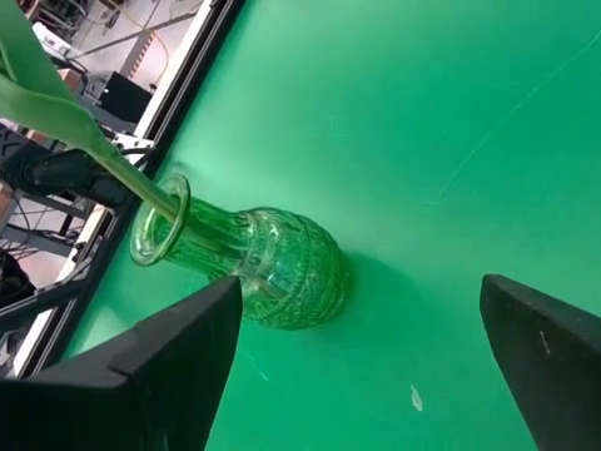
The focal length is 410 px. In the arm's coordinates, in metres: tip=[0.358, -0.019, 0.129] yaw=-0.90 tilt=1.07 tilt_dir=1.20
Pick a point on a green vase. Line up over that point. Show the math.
Green vase: pixel (263, 244)
Spot straight below the gripper: (529, 355)
Offset right in the picture ~ -0.102 m
Offset up in the picture ~ 0.061 m
Picture right, in the arm's axes = (cos(yaw), sin(yaw)) = (cos(-0.90), sin(-0.90)) = (0.622, -0.783)
Picture up, in the arm's axes = (-sin(yaw), cos(yaw)) = (0.783, 0.622)
Move = offset right * picture right + offset up * picture up = -0.102 * (0.622, -0.783) + 0.061 * (0.783, 0.622) = (-0.016, 0.118) m
New position = tip + move = (0.358, -0.019) + (-0.016, 0.118) = (0.342, 0.099) m
Distance to move = sqrt((-0.016)**2 + 0.118**2) = 0.119 m
Lined up before the move (within 0.02 m)? 0.119 >= 0.02, so no
